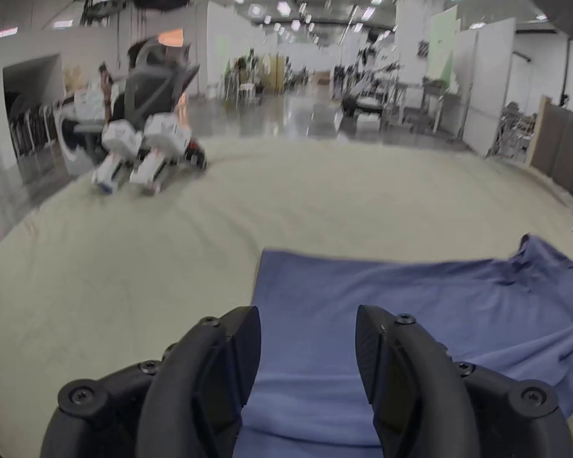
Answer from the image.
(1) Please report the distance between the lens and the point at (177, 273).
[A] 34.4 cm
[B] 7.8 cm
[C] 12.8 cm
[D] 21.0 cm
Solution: [A]
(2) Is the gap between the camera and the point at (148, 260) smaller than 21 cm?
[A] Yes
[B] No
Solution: [B]
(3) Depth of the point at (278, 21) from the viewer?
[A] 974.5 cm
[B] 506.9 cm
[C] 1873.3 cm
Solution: [B]
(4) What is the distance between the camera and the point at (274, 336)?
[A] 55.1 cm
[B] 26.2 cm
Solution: [B]
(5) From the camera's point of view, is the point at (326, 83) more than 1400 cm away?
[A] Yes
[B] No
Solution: [B]
